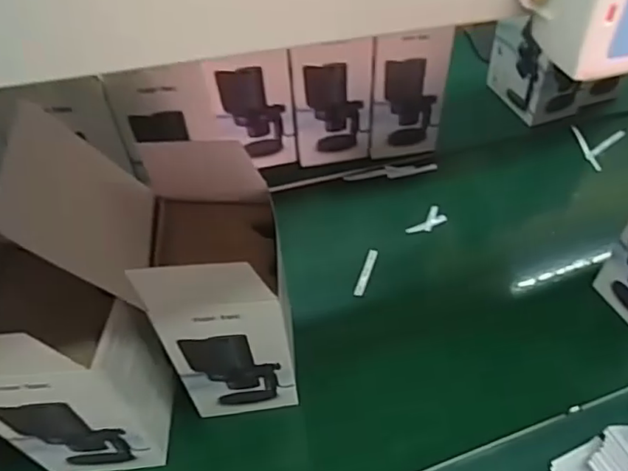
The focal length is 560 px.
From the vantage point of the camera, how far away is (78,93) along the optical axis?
719mm

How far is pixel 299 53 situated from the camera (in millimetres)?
820

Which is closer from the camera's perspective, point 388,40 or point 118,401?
point 118,401

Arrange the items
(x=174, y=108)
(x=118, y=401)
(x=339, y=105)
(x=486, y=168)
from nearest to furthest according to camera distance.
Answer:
(x=118, y=401)
(x=174, y=108)
(x=339, y=105)
(x=486, y=168)

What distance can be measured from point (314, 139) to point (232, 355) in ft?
1.47

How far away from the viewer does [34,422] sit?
573 millimetres

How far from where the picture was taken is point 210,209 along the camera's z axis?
624 millimetres

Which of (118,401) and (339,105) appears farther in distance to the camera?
(339,105)

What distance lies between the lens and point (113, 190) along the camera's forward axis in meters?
0.59

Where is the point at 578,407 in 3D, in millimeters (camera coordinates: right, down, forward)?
(350, 229, 675)

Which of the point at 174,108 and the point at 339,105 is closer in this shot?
the point at 174,108

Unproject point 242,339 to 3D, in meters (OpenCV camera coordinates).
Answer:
(-0.067, 0.107, 0.582)

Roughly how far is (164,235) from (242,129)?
347 mm

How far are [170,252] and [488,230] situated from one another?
34.29 inches

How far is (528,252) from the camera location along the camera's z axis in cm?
118.2

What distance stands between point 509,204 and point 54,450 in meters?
0.95

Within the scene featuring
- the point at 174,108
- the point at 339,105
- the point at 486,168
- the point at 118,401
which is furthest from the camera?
the point at 486,168

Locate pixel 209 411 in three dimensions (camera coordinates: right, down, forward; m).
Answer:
(-0.118, 0.211, 0.685)

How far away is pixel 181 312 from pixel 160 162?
0.16m

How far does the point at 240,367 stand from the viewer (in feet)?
2.01

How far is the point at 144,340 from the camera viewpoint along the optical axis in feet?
2.00

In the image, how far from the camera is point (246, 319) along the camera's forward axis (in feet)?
1.80

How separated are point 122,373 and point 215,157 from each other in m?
0.23
